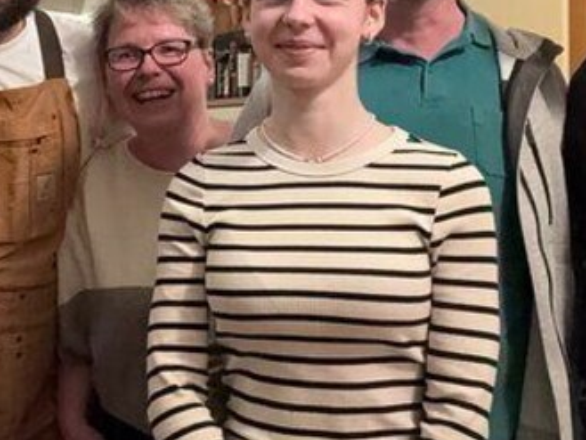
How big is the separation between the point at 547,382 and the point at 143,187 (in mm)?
610

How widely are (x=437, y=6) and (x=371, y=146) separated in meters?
0.37

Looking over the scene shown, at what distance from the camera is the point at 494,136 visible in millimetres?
1351

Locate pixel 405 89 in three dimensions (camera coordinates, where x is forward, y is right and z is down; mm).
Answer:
(1364, 145, -172)

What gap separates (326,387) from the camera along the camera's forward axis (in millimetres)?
1078

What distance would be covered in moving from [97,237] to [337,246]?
51 centimetres

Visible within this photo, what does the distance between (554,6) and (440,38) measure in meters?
1.48

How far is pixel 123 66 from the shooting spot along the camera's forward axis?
1.49 meters

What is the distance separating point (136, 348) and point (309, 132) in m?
0.48

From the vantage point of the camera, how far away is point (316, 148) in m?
1.13

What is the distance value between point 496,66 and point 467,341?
0.46 metres

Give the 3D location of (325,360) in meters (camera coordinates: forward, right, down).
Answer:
(1.08, 0.03, 0.14)

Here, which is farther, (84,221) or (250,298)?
(84,221)

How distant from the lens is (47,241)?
1512mm

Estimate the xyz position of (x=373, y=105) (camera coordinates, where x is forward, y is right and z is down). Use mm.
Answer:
(1346, 102, -150)

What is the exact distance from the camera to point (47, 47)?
5.20ft

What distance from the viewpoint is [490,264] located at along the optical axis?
1107 mm

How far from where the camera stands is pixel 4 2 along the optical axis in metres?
1.49

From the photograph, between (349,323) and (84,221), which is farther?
(84,221)

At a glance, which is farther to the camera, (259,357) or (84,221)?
(84,221)

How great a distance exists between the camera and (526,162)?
1.32 m
